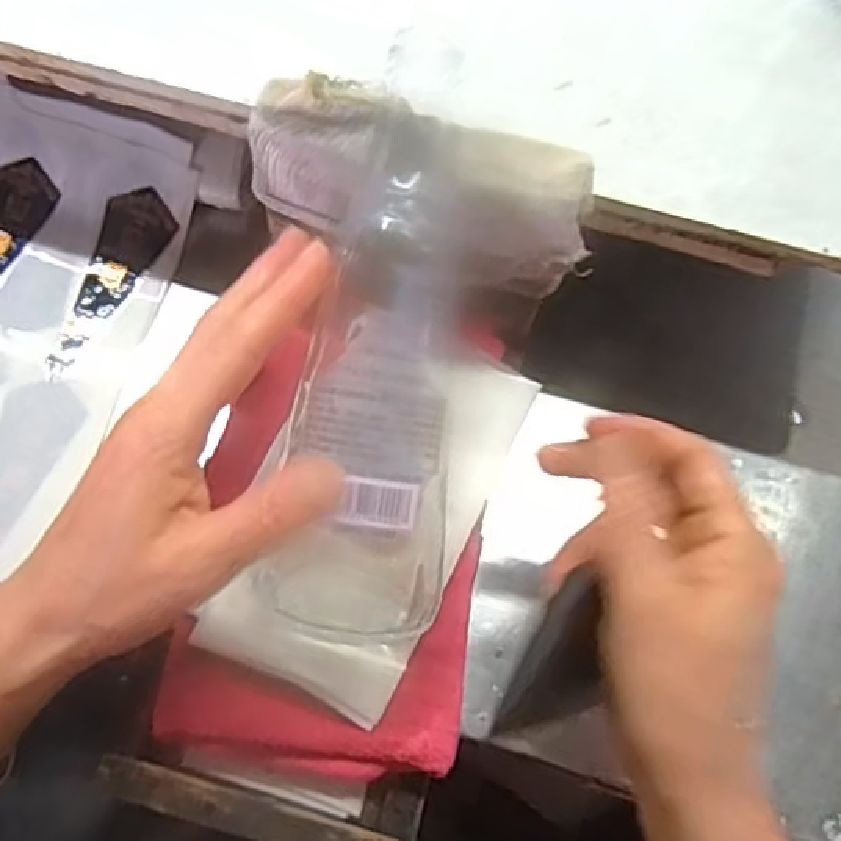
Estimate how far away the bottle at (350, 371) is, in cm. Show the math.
Opposite edges: (404, 30), (354, 640)
True span ≈ 21.7 cm
Apparent span = sqrt((404 - 354)^2 + (640 - 30)^2) = 612 px
Focal length ≈ 900 px
Distance = focal length * true span / apparent span = 900 * 21.7 / 612 = 31.9 cm
